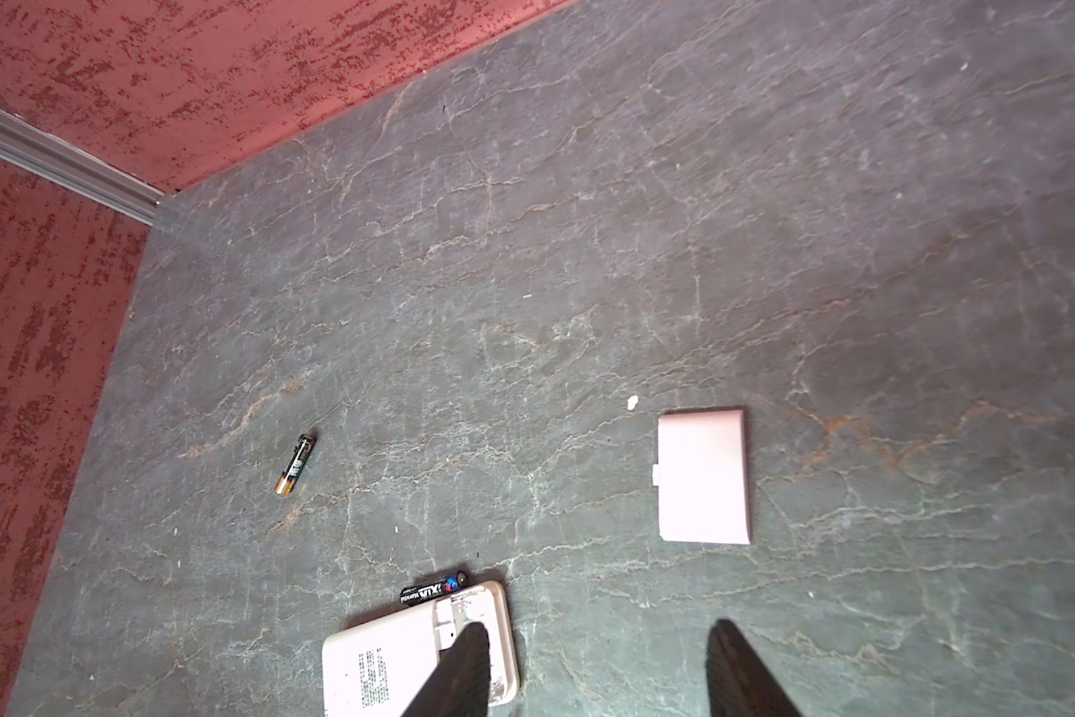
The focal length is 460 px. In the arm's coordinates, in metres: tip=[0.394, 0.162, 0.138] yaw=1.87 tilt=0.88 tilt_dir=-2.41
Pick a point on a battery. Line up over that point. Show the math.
Battery: pixel (416, 593)
Going straight down, the gripper lands at: (715, 593)
Offset right in the picture ≈ -0.165 m
Offset up in the picture ≈ -0.005 m
Picture right, in the arm's axes = (cos(yaw), sin(yaw)) = (cos(1.87), sin(1.87)) = (-0.295, 0.956)
Picture up, in the arm's axes = (-sin(yaw), cos(yaw)) = (-0.956, -0.295)
Move = offset right · picture right + offset up · picture up = -0.165 · (-0.295, 0.956) + (-0.005) · (-0.956, -0.295) = (0.053, -0.156) m
New position = tip + move = (0.394, 0.162) + (0.053, -0.156) = (0.447, 0.006) m
Distance to move = √(0.053² + (-0.156)²) = 0.165 m
Lined up to begin with (within 0.02 m)? 0.165 ≥ 0.02, so no
